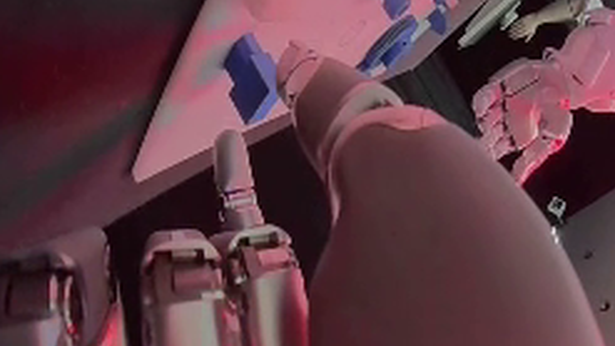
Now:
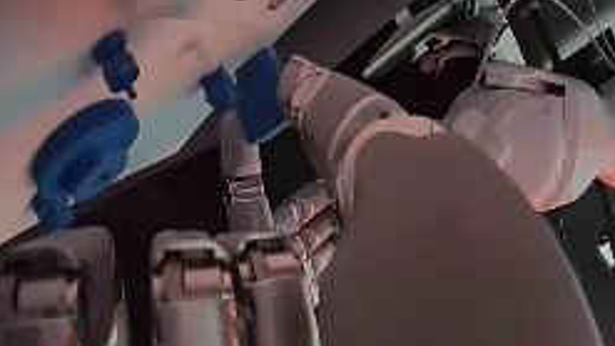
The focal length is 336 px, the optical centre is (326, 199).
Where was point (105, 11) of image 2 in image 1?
out of view
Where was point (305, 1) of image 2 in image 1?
out of view
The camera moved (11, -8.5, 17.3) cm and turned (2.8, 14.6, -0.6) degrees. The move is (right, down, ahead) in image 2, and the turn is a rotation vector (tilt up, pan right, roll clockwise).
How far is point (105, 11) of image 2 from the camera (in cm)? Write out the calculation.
In image 1: out of view, so can't triangulate
Depth by eye: about 9.5 cm
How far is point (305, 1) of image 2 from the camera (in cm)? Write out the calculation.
In image 1: out of view, so can't triangulate
Depth by eye: about 20.6 cm
